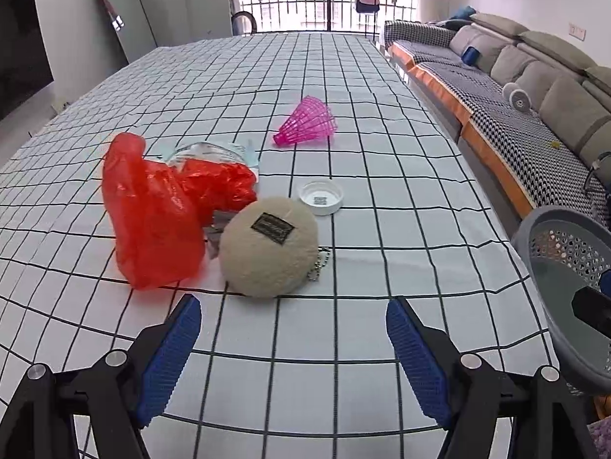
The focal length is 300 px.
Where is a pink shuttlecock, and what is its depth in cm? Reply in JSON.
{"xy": [306, 122], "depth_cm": 32.7}
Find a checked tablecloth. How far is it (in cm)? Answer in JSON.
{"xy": [343, 383], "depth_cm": 15.9}
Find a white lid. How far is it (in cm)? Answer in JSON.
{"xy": [319, 196], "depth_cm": 27.7}
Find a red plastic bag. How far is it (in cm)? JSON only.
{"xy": [152, 212], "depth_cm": 15.3}
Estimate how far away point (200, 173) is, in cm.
22.2
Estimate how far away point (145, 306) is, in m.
0.20
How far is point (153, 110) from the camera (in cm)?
45.7
